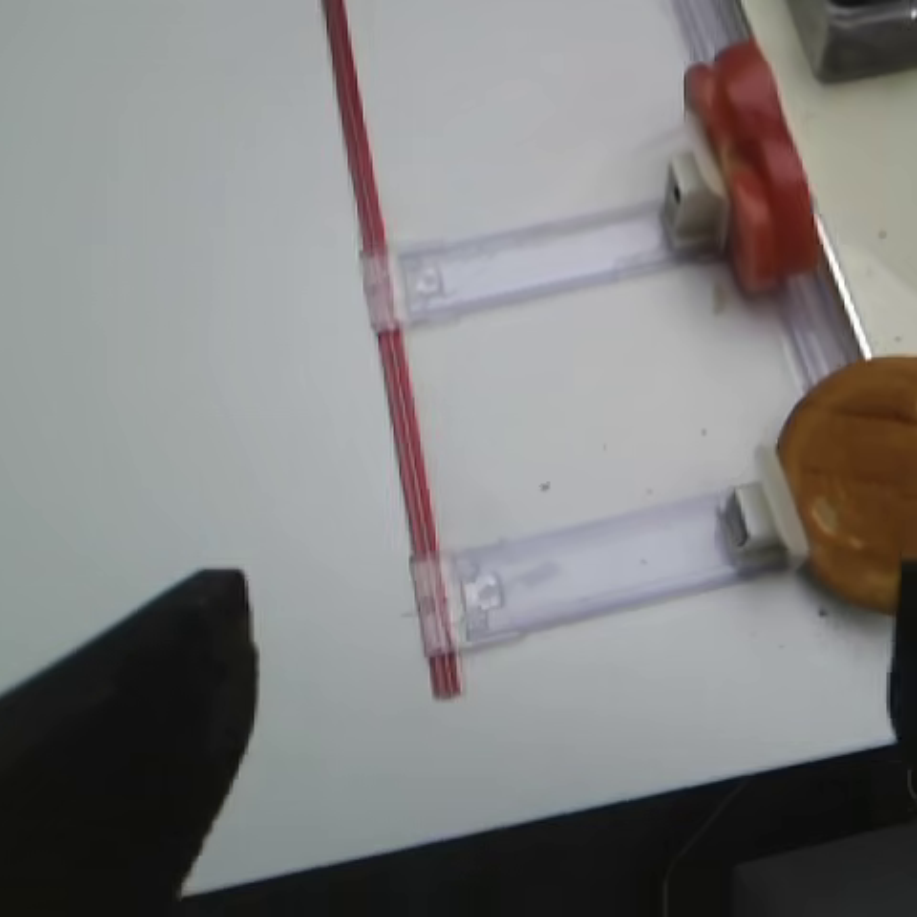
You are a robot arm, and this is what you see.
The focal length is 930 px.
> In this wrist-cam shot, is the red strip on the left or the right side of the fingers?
Left
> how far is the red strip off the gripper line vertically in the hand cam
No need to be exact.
6in down
